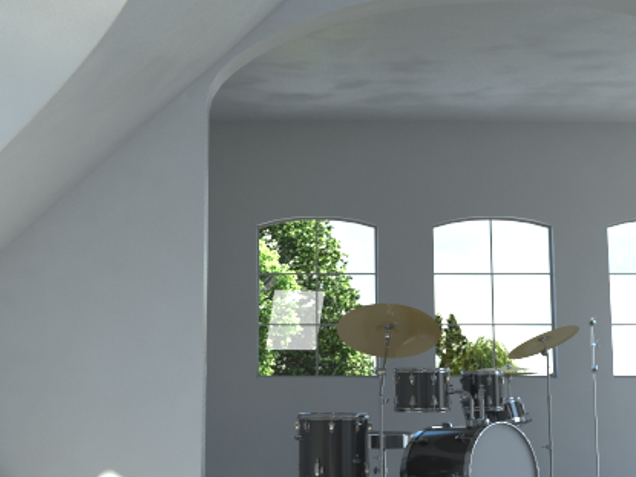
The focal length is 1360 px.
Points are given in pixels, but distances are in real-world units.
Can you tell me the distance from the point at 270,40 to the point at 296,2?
0.20 meters

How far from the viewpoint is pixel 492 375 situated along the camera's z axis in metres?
8.73

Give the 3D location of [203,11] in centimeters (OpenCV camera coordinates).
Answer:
(-41, -81, 478)

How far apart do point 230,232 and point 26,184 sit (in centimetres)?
583

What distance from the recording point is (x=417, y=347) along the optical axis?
8383mm

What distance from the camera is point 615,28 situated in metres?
7.82

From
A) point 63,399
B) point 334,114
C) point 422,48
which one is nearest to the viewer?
point 63,399

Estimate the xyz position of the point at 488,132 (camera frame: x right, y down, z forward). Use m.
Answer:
(1.36, -0.85, 10.88)

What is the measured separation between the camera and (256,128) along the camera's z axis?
10.8m

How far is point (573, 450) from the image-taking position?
10672 millimetres

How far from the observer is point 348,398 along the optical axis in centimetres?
1066

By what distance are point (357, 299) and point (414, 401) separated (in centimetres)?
254

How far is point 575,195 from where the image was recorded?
35.6ft

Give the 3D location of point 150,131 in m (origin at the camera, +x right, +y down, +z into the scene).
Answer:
(-0.69, -0.44, 5.61)

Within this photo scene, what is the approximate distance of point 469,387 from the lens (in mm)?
8758

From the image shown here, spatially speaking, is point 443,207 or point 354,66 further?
point 443,207

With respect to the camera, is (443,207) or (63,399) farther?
(443,207)

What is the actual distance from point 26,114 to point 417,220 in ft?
22.1

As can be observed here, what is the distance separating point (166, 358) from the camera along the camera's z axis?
5.53m

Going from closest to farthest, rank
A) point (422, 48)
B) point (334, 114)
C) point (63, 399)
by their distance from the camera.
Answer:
1. point (63, 399)
2. point (422, 48)
3. point (334, 114)

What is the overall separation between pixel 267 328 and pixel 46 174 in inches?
231

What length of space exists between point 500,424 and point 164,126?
367cm

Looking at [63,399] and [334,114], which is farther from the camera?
[334,114]
